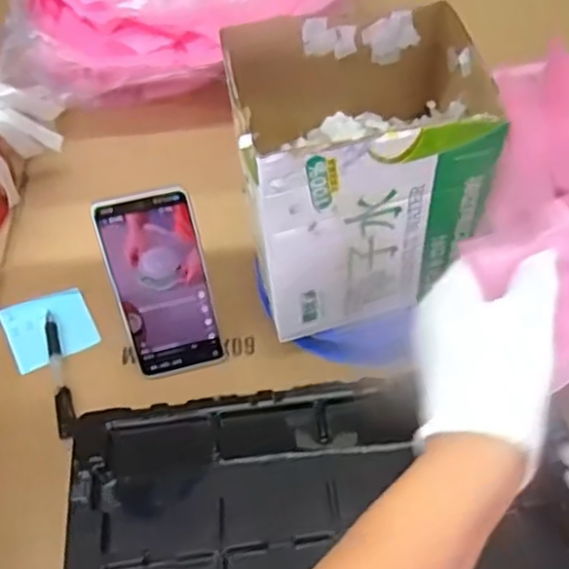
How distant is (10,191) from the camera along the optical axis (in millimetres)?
761

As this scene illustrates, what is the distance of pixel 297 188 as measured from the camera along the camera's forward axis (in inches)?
18.69

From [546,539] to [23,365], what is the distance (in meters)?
0.480

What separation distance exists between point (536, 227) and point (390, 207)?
16.9 cm

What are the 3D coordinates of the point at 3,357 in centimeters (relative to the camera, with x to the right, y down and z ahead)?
(-25.9, 6.8, 66.4)

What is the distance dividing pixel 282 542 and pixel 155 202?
11.12 inches

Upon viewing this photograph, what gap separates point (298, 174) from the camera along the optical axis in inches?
18.12

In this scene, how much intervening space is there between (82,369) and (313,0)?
0.496 m

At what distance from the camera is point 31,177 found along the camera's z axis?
79.6 cm

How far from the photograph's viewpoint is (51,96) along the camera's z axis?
870 mm

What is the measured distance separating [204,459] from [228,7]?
57.1cm

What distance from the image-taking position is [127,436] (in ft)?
1.745

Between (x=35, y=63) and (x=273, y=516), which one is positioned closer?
(x=273, y=516)

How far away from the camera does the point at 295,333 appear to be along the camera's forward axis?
0.596 m

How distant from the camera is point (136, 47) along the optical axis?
33.31 inches

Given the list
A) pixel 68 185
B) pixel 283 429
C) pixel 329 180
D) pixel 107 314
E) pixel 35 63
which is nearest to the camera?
pixel 329 180

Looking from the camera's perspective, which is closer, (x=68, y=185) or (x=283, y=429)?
(x=283, y=429)

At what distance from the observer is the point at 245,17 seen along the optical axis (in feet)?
2.831

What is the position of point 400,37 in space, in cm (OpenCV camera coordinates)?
(9.4, -19.7, 56.0)

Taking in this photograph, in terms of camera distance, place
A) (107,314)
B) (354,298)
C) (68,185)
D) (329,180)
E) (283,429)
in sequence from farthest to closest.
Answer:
(68,185)
(107,314)
(354,298)
(283,429)
(329,180)

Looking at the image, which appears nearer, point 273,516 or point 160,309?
point 273,516

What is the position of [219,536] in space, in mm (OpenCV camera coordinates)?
(-46, 179, 486)

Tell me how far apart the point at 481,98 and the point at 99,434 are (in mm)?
379
